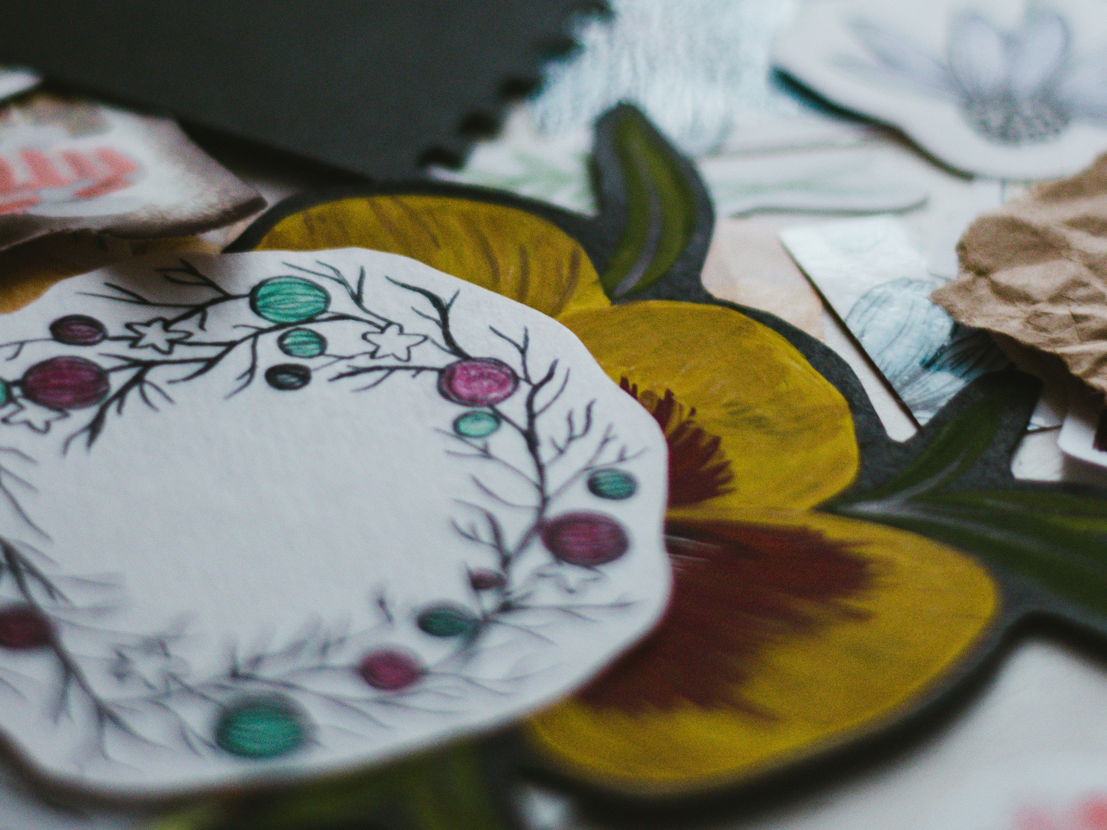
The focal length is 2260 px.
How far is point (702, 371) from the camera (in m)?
0.207
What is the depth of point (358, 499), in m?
0.191
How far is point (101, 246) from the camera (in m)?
0.217
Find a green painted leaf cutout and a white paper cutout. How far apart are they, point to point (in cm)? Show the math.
Green painted leaf cutout: at (399, 811), depth ≈ 17.2 cm
White paper cutout: at (898, 312), depth ≈ 21.5 cm
Offset in the image plane ≈ 5.5 cm
Depth offset = 21.5 - 17.2 = 4.3 cm
Straight-line distance = √(offset in the image plane² + depth offset²) = √(5.5² + 4.3²) = 7.0 cm
